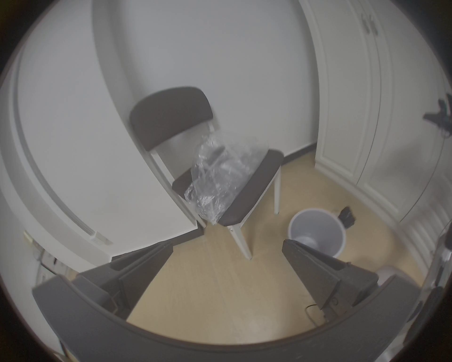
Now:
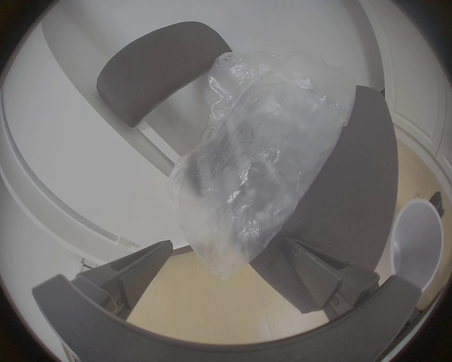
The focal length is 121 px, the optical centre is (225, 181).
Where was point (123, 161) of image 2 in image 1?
[135, 170]
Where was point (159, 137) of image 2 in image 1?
[161, 160]
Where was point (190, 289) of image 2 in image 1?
[157, 281]
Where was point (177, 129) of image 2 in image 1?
[165, 153]
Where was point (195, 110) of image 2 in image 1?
[180, 143]
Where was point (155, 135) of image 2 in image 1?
[160, 159]
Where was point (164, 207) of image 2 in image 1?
[150, 205]
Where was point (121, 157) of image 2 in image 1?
[135, 167]
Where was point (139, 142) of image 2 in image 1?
[149, 161]
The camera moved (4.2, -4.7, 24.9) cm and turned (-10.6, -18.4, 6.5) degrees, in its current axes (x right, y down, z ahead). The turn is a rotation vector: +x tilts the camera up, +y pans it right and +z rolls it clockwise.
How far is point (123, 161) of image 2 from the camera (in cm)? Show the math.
In image 1: (135, 170)
Lens distortion: too large to triangulate
Estimated depth ≈ 25.5 cm
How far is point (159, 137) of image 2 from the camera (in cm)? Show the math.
In image 1: (161, 160)
Lens distortion: too large to triangulate
Estimated depth ≈ 27.0 cm
